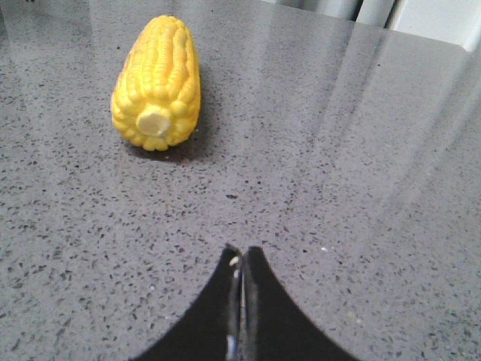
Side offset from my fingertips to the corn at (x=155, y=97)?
46 millimetres left
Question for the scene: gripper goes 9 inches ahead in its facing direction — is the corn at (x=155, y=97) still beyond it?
no
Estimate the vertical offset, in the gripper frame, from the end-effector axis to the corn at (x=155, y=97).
40 millimetres up
